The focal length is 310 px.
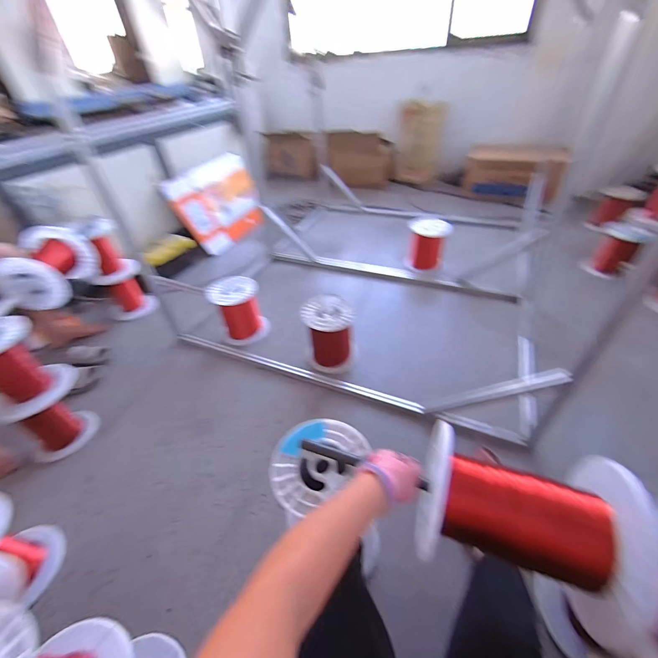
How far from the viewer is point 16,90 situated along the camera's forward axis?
1.320m

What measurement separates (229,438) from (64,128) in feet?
4.915

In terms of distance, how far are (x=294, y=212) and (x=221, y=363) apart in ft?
4.758

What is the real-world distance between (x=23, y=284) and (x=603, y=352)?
204.7 centimetres

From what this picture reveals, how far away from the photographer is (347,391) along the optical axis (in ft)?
3.897

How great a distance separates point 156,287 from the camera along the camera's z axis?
132.3cm

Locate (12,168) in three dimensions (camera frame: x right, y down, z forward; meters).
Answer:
(-1.300, -0.659, 1.288)

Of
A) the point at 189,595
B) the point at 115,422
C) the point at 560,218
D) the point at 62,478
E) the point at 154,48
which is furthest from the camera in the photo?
the point at 154,48

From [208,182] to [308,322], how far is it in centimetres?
150.1

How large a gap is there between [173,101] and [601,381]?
266.6cm

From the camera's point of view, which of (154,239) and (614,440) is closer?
(614,440)

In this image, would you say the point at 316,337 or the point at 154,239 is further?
the point at 154,239

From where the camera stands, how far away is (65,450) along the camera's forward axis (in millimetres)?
1053

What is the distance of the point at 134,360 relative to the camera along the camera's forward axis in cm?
132.3

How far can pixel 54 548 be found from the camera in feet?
2.684

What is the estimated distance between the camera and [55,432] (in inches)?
40.72

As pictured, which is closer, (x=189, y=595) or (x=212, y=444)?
(x=189, y=595)

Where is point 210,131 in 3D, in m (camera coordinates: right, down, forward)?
(-0.736, -1.225, 1.938)

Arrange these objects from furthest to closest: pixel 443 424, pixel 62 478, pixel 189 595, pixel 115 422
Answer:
1. pixel 115 422
2. pixel 62 478
3. pixel 189 595
4. pixel 443 424

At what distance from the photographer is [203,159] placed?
1.973 metres

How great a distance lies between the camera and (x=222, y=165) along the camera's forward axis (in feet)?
6.821

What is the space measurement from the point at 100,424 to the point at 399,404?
1079 millimetres

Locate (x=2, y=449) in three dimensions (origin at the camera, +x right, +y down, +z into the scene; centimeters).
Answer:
(-100.3, 36.9, 96.1)
